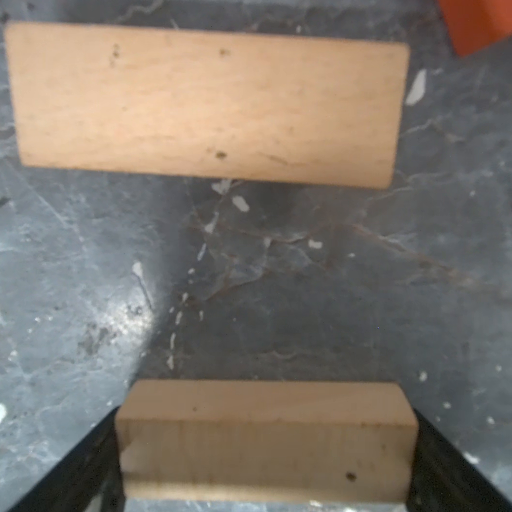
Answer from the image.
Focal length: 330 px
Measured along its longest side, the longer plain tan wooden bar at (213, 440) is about 7.1 centimetres.
